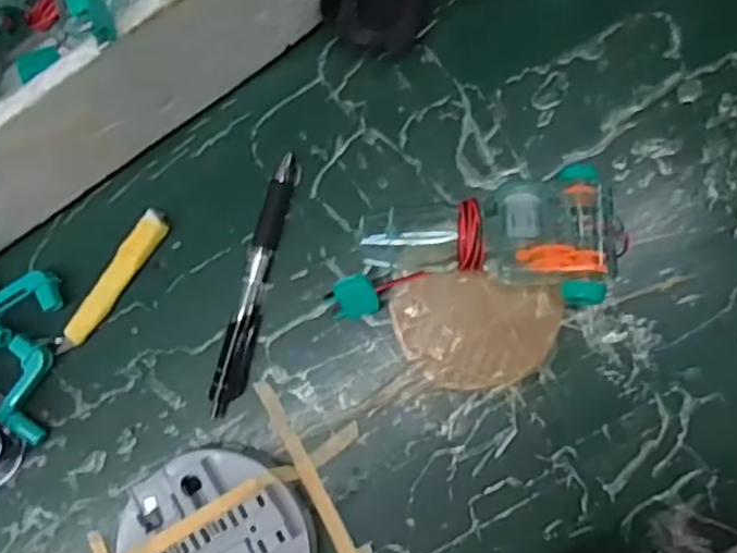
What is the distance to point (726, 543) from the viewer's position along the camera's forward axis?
33.7 cm

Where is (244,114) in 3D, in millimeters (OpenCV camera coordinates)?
(-70, -91, 390)

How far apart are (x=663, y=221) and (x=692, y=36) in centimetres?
9.6

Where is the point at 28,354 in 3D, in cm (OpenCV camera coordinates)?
(-18.8, 4.3, 38.7)

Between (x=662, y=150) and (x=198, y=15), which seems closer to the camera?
(x=198, y=15)

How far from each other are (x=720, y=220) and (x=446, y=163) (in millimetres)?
140

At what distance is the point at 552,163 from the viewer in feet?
1.18

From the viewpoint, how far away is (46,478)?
0.39 metres

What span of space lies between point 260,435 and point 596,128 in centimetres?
24.0

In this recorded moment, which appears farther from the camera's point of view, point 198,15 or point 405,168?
point 405,168

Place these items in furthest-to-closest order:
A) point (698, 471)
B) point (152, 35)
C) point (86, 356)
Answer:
point (86, 356) > point (698, 471) > point (152, 35)

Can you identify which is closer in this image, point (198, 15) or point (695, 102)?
point (198, 15)

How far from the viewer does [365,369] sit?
370mm

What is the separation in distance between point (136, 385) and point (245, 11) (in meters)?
0.21

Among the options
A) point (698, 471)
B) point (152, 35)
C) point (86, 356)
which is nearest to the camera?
point (152, 35)

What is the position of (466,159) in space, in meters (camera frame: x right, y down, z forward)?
(0.052, -0.062, 0.370)

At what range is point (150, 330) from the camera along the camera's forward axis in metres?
0.39

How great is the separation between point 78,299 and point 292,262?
0.408 feet

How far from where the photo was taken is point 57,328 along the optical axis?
39.3 centimetres

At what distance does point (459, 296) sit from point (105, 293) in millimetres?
198

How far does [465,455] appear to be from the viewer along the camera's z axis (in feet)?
1.18

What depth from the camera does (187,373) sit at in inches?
15.15

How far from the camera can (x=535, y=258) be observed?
0.33m
